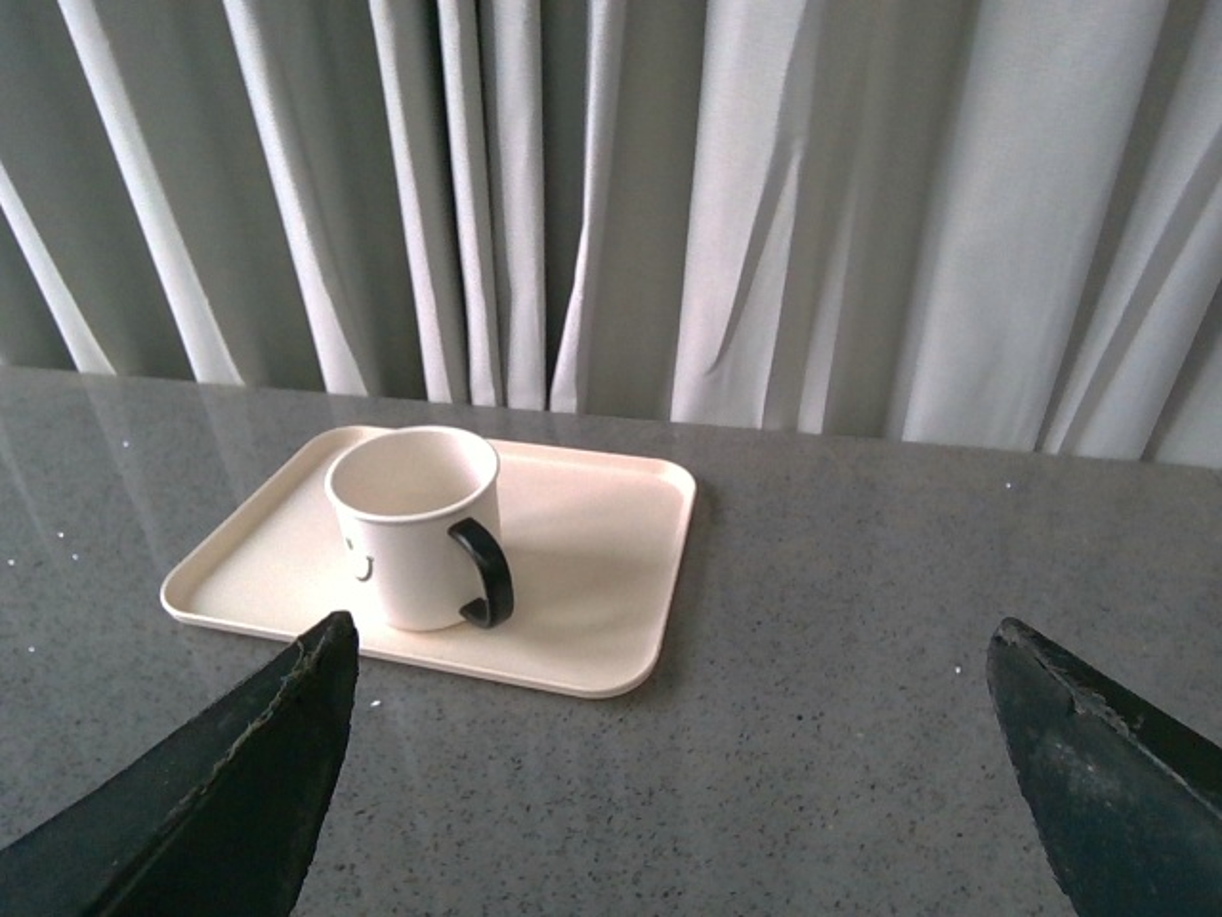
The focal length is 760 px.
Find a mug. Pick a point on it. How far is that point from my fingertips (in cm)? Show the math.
Where the fingertips would meet: at (671, 638), depth ≈ 10.0 cm
Mug: at (413, 488), depth ≈ 46.0 cm
Ahead = object depth - fingertip depth = 46.0 - 10.0 = 36.0 cm
Right of the fingertips ≈ -12.8 cm
Down from the fingertips ≈ -1.0 cm
Straight-line distance = sqrt(ahead^2 + right^2 + down^2) = sqrt(36.0^2 + (-12.8)^2 + (-1.0)^2) = 38.2 cm
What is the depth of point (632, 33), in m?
0.49
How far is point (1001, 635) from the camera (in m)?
0.10
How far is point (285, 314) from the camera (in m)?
0.69
